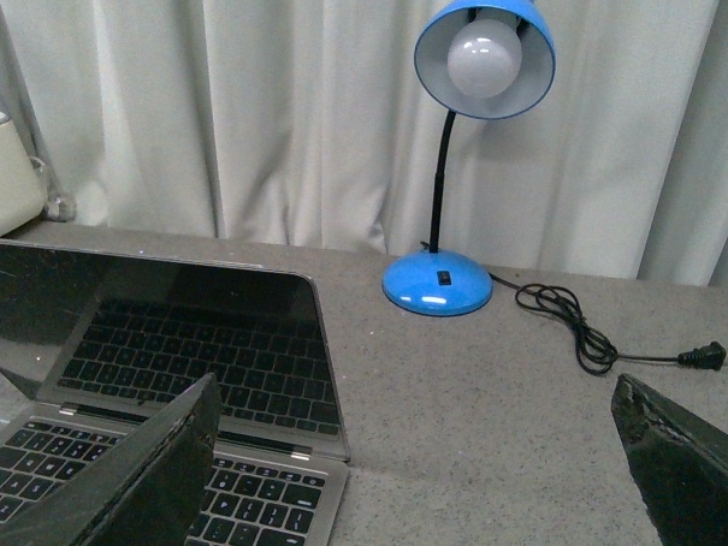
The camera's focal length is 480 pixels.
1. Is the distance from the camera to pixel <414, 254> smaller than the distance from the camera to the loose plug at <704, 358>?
no
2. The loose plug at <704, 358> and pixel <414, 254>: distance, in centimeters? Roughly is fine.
34 cm
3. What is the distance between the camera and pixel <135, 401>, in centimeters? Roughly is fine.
38 cm
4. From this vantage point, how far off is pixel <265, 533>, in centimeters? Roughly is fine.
33 cm
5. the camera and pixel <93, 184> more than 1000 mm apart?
no
